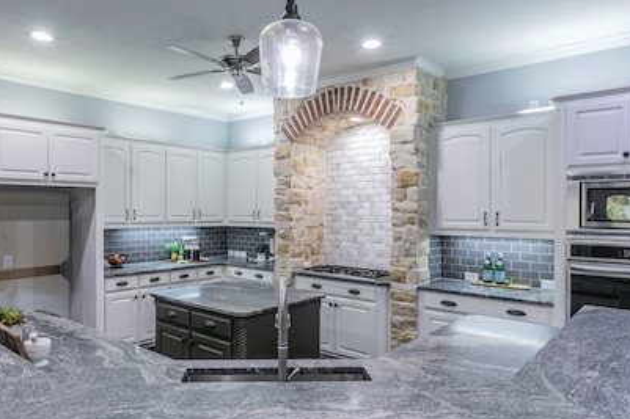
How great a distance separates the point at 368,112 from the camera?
457 centimetres

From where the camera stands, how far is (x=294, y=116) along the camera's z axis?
4997 millimetres

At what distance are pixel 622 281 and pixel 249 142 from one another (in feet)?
15.0

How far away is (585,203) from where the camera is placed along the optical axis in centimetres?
355

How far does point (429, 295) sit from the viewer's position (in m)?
4.29

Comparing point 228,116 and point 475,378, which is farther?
point 228,116

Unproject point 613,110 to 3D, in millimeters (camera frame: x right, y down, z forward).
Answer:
(2020, -682, 3438)

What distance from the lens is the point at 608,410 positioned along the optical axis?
1328 mm

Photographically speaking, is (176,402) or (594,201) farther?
(594,201)

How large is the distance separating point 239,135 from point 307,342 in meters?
3.87

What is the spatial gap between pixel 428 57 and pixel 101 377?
148 inches

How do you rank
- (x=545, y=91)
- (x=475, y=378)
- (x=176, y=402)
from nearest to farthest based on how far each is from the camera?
(x=176, y=402) < (x=475, y=378) < (x=545, y=91)

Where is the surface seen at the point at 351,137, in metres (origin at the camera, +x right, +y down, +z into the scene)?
(0.39, -0.82, 5.38)

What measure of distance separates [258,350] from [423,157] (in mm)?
2347

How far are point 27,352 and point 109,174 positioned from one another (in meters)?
3.45

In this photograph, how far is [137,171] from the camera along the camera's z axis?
5.27 m

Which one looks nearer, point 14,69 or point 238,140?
point 14,69

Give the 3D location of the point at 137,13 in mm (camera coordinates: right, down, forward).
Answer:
(-1229, -1356, 3144)

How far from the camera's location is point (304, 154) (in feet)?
17.2

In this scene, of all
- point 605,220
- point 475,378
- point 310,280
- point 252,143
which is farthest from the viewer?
point 252,143

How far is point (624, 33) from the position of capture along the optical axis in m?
3.80

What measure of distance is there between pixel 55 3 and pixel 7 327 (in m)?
2.12

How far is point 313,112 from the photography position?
4.89m
